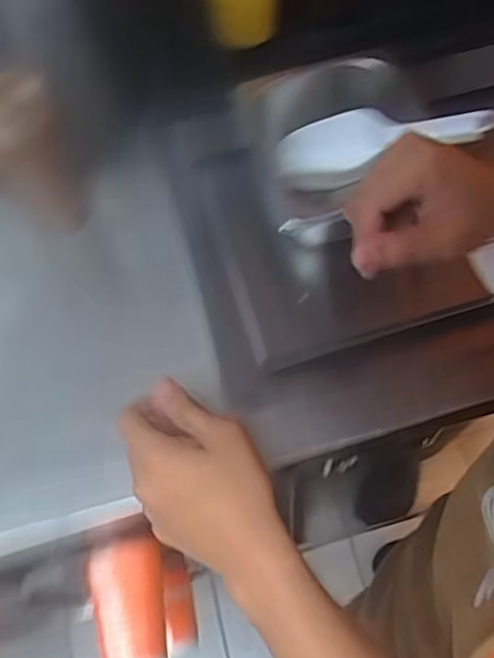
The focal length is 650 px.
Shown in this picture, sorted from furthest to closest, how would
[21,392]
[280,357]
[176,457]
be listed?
1. [21,392]
2. [280,357]
3. [176,457]

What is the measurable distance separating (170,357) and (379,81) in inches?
13.42

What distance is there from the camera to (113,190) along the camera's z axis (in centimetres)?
67.1

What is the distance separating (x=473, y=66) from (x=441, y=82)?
3.6cm

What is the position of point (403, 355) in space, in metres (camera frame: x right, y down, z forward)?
(0.143, 0.024, 0.591)

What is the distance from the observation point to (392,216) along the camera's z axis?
0.389 metres

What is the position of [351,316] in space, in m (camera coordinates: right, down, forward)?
(0.097, -0.012, 0.594)

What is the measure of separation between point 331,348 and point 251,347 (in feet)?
0.263

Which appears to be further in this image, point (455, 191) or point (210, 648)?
point (210, 648)

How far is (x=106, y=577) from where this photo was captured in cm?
65.4

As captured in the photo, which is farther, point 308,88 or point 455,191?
point 308,88

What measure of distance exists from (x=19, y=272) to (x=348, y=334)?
13.68 inches

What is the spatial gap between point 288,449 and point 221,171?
0.968 ft

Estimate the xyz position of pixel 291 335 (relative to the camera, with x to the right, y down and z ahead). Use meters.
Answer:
(0.041, 0.006, 0.589)

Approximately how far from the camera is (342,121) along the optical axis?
2.031 feet

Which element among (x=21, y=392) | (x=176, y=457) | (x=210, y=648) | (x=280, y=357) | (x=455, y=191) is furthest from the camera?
(x=210, y=648)

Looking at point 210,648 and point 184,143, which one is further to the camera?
point 210,648

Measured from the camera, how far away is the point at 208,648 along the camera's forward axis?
129.6 centimetres

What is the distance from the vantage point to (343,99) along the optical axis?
61.4 centimetres

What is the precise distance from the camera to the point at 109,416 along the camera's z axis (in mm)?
639

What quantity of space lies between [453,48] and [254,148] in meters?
0.234

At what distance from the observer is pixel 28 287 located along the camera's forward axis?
2.221 feet

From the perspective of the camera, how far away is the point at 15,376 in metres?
0.652
